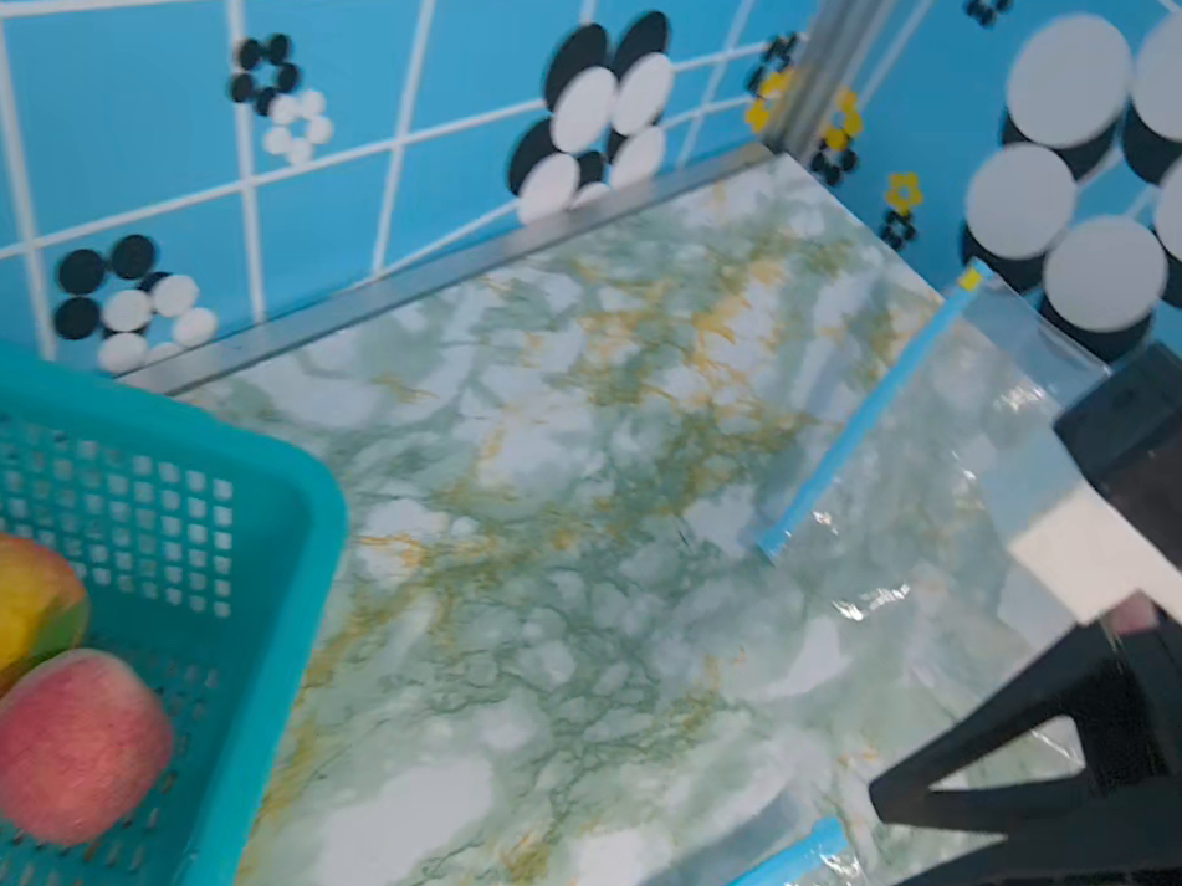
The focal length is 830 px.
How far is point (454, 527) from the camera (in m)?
0.448
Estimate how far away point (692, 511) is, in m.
0.488
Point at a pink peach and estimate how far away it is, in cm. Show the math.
Location: (68, 751)
Endpoints: (14, 687), (130, 811)
Size in pixels = sqrt((130 - 14)^2 + (811 - 687)^2) = 170 px
True size: about 5.8 cm
Distance = focal length * true size / size in pixels = 830 * 5.8 / 170 = 28.3 cm
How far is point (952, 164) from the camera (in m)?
0.662
